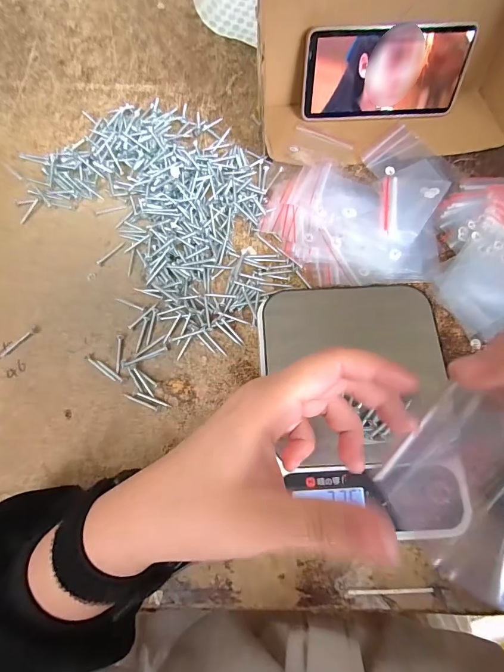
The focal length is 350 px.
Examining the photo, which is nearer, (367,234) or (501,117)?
(367,234)

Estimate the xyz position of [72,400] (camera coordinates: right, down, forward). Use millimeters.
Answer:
(-151, 55, 295)

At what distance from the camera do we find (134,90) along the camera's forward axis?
412mm

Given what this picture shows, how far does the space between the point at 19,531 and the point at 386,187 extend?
0.411 metres

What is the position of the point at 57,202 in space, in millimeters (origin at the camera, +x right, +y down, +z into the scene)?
(-199, -136, 356)

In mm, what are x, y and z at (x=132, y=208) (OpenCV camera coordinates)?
(-121, -130, 354)

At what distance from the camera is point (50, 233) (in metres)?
0.347

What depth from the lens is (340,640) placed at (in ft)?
0.808

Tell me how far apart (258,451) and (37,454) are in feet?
0.743

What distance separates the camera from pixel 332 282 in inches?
12.99

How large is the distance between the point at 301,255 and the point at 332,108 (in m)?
0.184

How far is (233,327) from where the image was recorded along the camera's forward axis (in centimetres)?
31.6

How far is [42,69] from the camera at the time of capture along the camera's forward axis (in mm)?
417

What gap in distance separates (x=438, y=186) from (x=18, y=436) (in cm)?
45.5

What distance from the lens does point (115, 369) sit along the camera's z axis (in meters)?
0.303

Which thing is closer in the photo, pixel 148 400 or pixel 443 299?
pixel 148 400

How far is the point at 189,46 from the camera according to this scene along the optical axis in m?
0.434

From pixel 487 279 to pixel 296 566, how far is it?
0.300 metres

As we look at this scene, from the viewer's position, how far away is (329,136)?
382 millimetres

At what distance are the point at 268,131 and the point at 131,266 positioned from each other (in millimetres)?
208

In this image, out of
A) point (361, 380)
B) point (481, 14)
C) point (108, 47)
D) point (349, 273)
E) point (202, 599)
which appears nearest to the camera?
point (361, 380)

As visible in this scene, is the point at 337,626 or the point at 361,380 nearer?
the point at 361,380

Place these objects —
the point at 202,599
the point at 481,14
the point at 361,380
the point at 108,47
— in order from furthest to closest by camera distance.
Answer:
the point at 108,47, the point at 481,14, the point at 202,599, the point at 361,380
